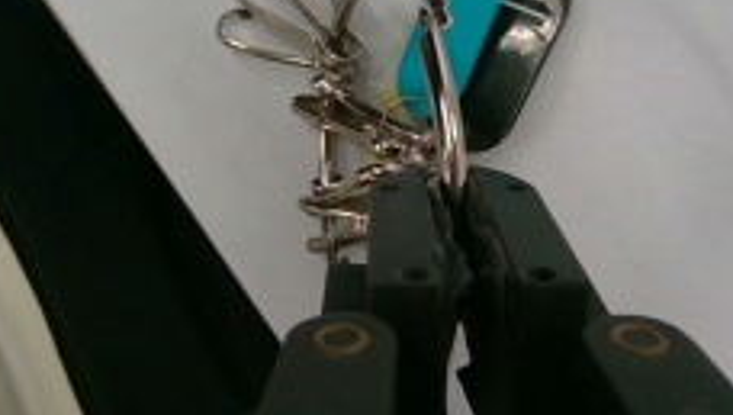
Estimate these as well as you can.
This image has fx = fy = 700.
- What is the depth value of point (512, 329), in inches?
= 3.1
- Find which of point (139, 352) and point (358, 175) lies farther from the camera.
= point (139, 352)
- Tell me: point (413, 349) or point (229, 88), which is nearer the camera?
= point (413, 349)
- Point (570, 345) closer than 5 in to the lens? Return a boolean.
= true
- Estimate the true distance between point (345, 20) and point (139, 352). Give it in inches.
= 7.4
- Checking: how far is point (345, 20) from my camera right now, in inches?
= 6.8
